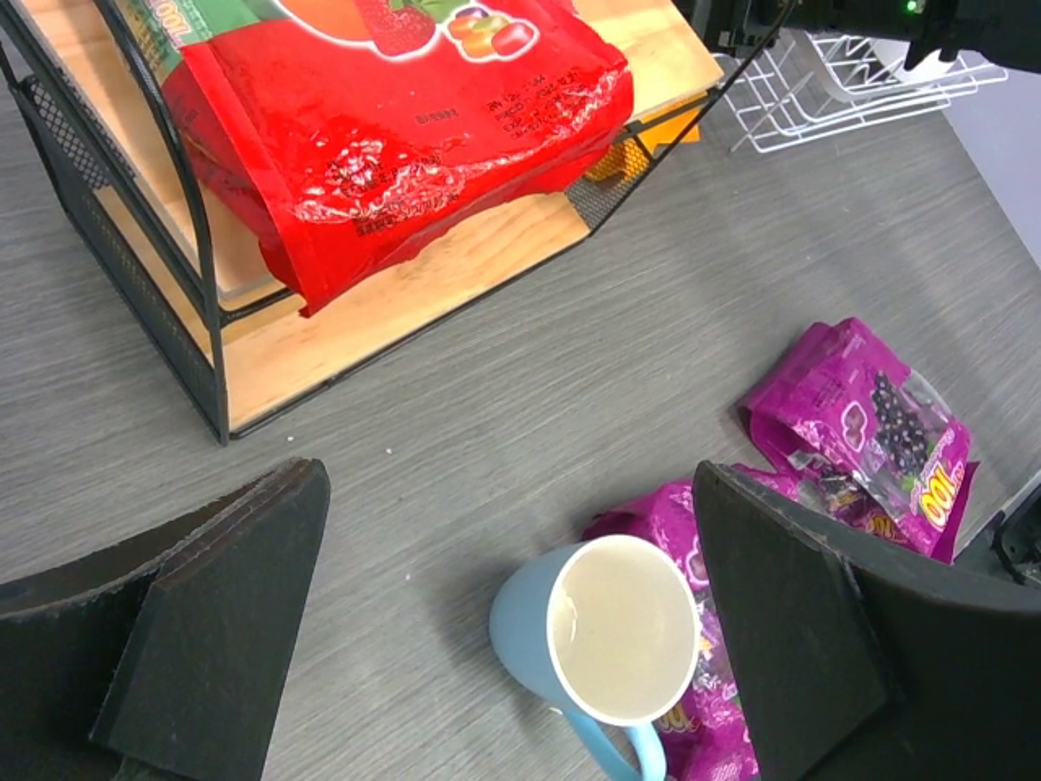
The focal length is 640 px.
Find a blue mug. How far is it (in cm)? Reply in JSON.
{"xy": [594, 622], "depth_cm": 35.7}
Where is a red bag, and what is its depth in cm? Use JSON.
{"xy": [352, 126], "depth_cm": 17.6}
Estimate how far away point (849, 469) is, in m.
0.45
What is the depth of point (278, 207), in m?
0.16
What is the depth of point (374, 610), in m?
0.35
